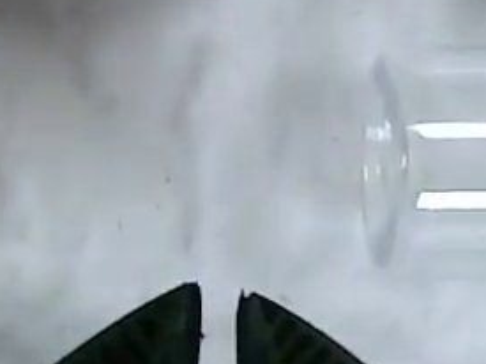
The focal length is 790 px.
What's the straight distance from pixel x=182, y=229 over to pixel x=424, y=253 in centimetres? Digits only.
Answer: 5.3
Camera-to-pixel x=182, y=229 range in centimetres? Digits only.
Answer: 17.2
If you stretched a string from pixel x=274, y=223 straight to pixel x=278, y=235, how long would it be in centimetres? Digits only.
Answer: 0.3
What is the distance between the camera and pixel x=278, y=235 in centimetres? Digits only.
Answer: 17.1
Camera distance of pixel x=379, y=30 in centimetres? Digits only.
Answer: 16.8
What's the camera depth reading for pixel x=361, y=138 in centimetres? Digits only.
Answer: 17.0
